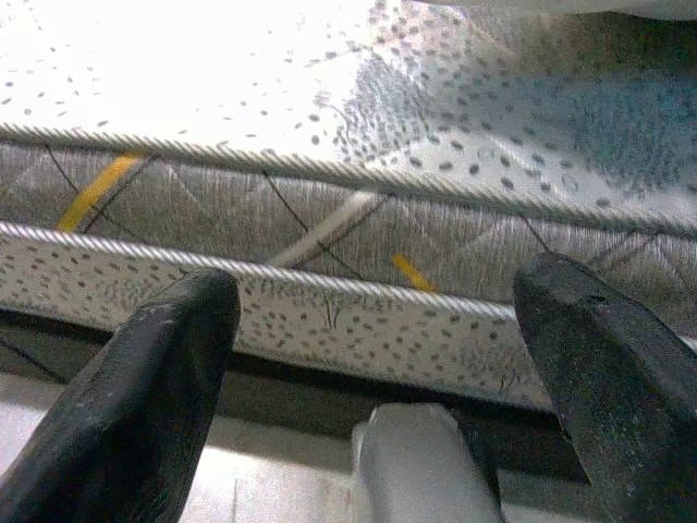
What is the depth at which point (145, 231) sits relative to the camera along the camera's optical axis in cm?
26.8

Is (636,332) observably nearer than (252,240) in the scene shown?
Yes

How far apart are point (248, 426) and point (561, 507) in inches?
14.99

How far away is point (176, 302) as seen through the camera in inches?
2.95

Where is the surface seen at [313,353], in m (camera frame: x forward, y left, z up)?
(0.352, 0.030, -0.073)

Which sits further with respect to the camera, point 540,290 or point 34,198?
point 34,198

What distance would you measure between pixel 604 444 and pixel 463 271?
178mm

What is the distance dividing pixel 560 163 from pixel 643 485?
0.683ft

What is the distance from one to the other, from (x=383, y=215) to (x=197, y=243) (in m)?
0.114

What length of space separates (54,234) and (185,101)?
0.120 meters

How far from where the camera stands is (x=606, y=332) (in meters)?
0.067

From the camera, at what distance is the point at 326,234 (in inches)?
9.65

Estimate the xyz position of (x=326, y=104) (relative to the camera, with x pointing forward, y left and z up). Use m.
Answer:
(0.264, 0.015, 0.094)

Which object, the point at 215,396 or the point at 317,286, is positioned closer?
the point at 215,396

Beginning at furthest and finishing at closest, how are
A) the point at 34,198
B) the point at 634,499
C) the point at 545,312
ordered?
the point at 34,198 > the point at 545,312 > the point at 634,499

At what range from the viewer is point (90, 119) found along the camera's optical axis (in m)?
0.253

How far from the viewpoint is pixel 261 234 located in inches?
9.95

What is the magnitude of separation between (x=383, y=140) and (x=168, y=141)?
4.67 inches

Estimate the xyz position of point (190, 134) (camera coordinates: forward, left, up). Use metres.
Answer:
(0.245, 0.090, 0.070)

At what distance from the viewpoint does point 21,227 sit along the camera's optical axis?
0.927 feet

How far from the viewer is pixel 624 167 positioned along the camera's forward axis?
0.237m

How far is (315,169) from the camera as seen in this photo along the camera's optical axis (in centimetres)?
23.4

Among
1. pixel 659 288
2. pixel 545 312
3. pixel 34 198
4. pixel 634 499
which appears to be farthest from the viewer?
pixel 34 198
